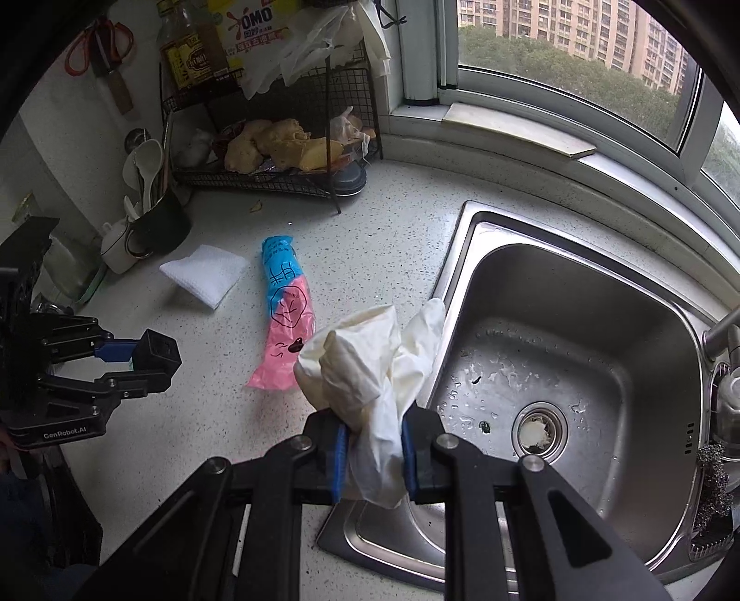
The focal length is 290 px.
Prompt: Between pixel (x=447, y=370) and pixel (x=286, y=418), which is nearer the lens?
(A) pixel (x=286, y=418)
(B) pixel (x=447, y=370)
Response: A

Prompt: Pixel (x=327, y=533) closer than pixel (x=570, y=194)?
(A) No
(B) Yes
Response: B

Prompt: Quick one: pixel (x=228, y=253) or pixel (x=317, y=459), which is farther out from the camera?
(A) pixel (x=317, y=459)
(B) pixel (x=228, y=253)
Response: B

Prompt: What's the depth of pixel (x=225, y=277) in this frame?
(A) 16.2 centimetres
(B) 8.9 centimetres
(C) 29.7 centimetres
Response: C

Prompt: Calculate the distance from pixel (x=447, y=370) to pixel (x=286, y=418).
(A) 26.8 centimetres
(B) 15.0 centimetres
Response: A

